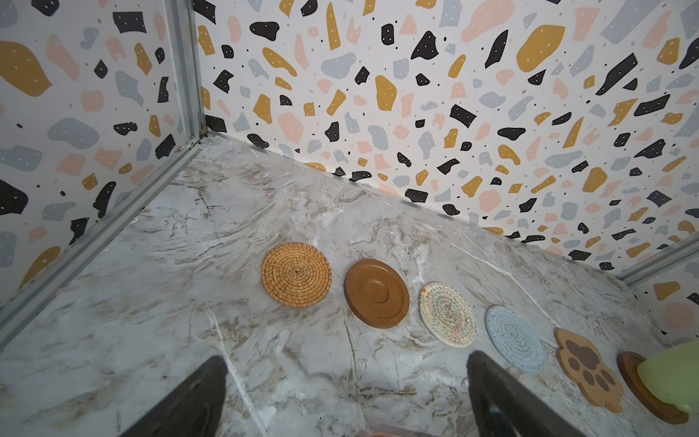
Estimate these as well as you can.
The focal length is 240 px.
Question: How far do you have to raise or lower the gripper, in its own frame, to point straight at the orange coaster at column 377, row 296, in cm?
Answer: 17.5 cm down.

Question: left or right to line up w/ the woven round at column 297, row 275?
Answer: Left.

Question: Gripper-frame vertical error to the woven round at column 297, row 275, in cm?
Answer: 13.5 cm down.

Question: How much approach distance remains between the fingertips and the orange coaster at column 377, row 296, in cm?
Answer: Approximately 24.3 cm.

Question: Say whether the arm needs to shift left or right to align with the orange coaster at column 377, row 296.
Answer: Right.

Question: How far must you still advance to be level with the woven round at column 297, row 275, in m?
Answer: Approximately 0.243 m.

